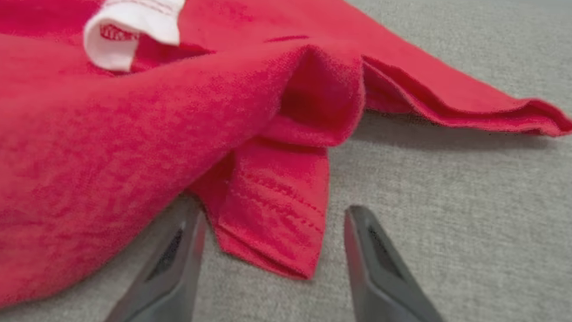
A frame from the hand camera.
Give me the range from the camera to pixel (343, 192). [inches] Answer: 5.5
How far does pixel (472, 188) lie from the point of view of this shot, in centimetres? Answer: 14.5
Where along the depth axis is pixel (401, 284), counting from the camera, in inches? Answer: 3.2
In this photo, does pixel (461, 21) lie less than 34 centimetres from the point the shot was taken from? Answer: Yes.
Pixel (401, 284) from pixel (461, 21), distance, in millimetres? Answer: 206
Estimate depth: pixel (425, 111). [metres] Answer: 0.138
